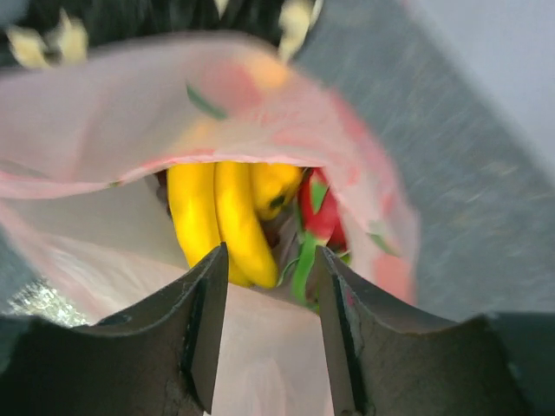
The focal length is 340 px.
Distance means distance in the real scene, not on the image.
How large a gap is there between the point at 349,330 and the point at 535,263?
1.543ft

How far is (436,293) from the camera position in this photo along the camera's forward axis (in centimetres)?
41.1

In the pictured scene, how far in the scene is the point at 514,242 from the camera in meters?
0.433

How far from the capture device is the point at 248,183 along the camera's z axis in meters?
0.336

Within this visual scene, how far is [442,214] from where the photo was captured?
435 millimetres

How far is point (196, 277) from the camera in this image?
0.106 m

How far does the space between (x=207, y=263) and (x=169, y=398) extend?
58mm

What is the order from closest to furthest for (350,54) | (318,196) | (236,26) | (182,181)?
(182,181), (318,196), (236,26), (350,54)

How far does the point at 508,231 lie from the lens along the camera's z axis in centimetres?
43.6

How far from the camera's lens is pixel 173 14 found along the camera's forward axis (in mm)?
386

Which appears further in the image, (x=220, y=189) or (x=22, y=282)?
(x=22, y=282)

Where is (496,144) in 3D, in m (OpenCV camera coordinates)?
(0.304, -0.089, 0.463)

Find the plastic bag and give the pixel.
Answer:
[104, 130]

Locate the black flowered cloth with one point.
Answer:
(156, 12)

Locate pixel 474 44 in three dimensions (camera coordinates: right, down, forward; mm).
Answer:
(248, -205, 418)

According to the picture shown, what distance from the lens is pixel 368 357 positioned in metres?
0.064

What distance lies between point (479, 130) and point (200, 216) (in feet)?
1.319

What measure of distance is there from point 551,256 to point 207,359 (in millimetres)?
503

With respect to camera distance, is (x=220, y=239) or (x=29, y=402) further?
(x=220, y=239)
